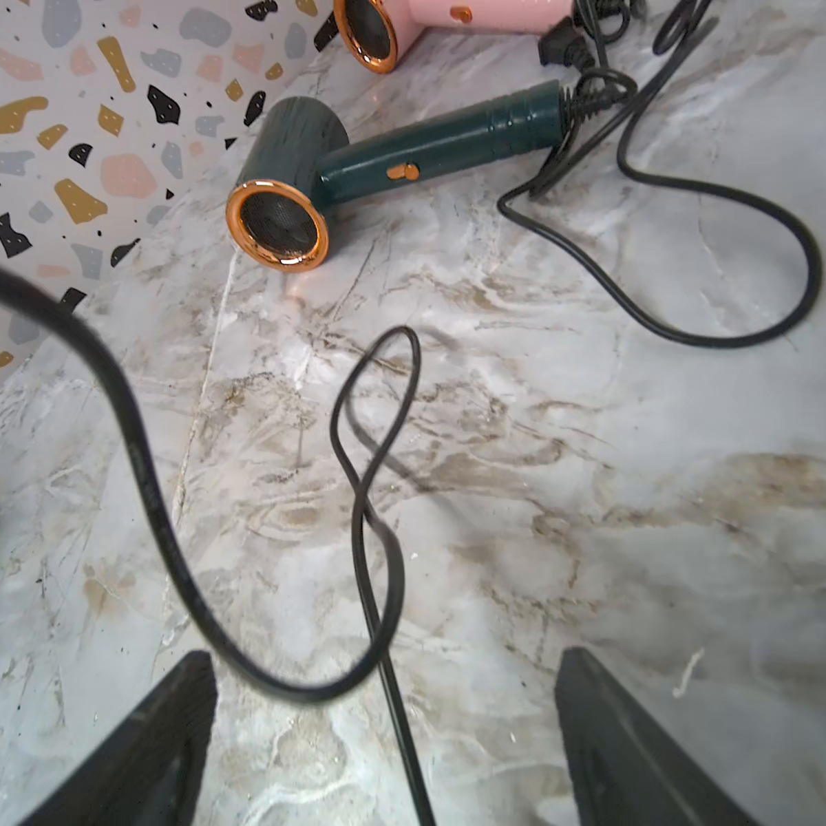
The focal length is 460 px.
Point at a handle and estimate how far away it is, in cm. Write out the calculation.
Position in the image: (513, 124)
Edges: (319, 185), (561, 110)
Size in the image = √((561 − 319)² + (185 − 110)²) = 253 px
Real size ≈ 16.3 cm
Depth = focal length × real size ÷ size in the image = 460 × 16.3 ÷ 253 = 29.6 cm
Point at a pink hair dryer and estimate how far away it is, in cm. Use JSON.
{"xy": [380, 32], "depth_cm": 44.2}
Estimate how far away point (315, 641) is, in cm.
22.1
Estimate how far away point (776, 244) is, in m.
0.212
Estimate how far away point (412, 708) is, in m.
0.189
